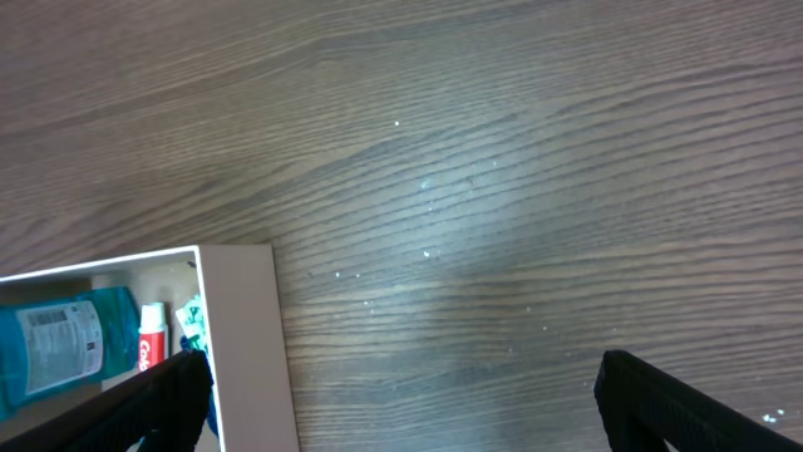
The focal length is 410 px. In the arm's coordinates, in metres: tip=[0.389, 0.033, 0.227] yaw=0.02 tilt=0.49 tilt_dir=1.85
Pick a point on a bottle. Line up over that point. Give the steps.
Bottle: pixel (68, 337)
Spot straight below the gripper: (439, 282)
Offset right in the picture ≈ -0.272 m
Offset up in the picture ≈ -0.040 m
Picture right, in the arm's axes = (cos(yaw), sin(yaw)) = (cos(0.02), sin(0.02)) = (1.000, 0.020)
Picture up, in the arm's axes = (-sin(yaw), cos(yaw)) = (-0.020, 1.000)
Move = offset right × picture right + offset up × picture up = -0.272 × (1.000, 0.020) + (-0.040) × (-0.020, 1.000) = (-0.271, -0.045) m
Goal = tip + move = (0.389, 0.033) + (-0.271, -0.045) = (0.118, -0.012) m
Length of the move = √((-0.271)² + (-0.045)²) = 0.275 m
Lined up before the move (within 0.02 m)? 0.275 ≥ 0.02, so no
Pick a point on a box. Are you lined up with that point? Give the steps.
Box: pixel (223, 271)
Spot straight below the gripper: (439, 282)
Offset right in the picture ≈ -0.140 m
Offset up in the picture ≈ 0.012 m
Picture right, in the arm's axes = (cos(yaw), sin(yaw)) = (cos(0.02), sin(0.02)) = (1.000, 0.020)
Picture up, in the arm's axes = (-sin(yaw), cos(yaw)) = (-0.020, 1.000)
Move = offset right × picture right + offset up × picture up = -0.140 × (1.000, 0.020) + 0.012 × (-0.020, 1.000) = (-0.140, 0.009) m
Goal = tip + move = (0.389, 0.033) + (-0.140, 0.009) = (0.249, 0.042) m
Length of the move = √((-0.140)² + 0.009²) = 0.140 m
Lined up (within 0.02 m)? 0.140 ≥ 0.02, so no
